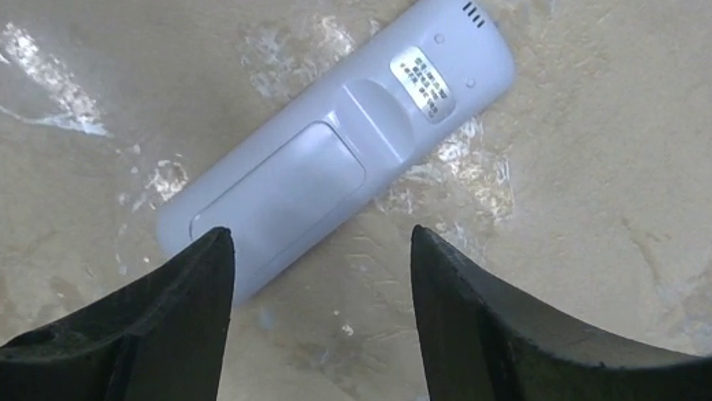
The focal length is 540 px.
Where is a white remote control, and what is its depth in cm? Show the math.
Location: (371, 118)
Endpoints: (297, 98), (376, 194)
Size in pixels = sqrt((376 - 297)**2 + (194 - 98)**2) = 124 px
Real size ~ 4.3 cm
Depth = focal length * real size / size in pixels = 540 * 4.3 / 124 = 18.7 cm
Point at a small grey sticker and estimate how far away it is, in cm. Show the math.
Location: (414, 70)
Endpoints: (401, 53), (447, 115)
Size in pixels = sqrt((447 - 401)**2 + (115 - 53)**2) = 77 px
Real size ~ 2.6 cm
Depth = focal length * real size / size in pixels = 540 * 2.6 / 77 = 18.2 cm
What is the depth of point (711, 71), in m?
0.214
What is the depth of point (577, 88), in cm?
20.9
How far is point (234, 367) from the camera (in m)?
0.213
